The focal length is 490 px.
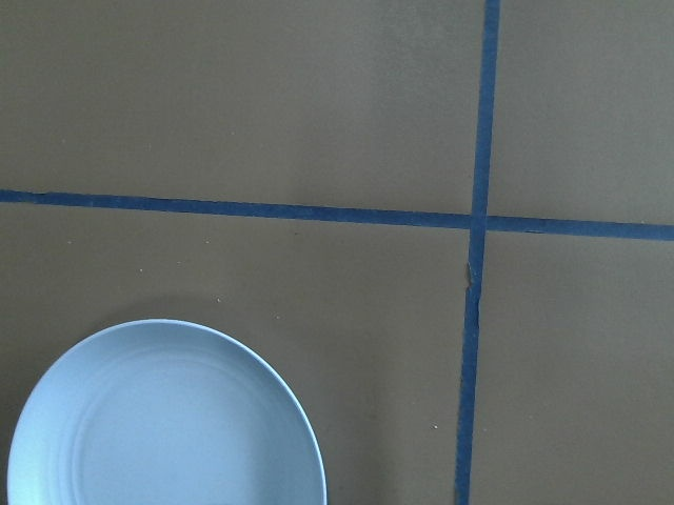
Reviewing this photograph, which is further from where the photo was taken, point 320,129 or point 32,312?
point 32,312

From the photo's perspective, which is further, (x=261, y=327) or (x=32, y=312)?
(x=32, y=312)

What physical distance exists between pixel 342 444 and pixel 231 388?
0.289 feet

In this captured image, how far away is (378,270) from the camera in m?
0.343

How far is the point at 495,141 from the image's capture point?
0.337 metres

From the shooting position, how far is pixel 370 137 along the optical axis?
348mm

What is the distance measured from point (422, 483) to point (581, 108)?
0.278 m

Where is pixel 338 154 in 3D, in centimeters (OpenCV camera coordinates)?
(0.0, -7.0, 35.1)

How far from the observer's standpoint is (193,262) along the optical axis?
36.2cm

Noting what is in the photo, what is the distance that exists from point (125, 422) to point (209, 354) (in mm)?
83

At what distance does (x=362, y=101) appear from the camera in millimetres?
350

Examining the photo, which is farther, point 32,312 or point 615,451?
point 32,312

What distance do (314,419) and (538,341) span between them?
0.537 feet

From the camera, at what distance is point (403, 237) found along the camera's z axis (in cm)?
34.2

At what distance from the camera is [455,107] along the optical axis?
13.43 inches

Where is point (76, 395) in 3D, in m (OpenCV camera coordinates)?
(-0.189, 0.104, 0.351)

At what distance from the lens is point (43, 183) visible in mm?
380

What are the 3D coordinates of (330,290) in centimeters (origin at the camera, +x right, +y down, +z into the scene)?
(-0.6, 2.9, 34.7)

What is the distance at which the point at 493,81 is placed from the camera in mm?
338

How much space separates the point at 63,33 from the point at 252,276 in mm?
247

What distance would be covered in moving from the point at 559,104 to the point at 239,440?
12.68 inches
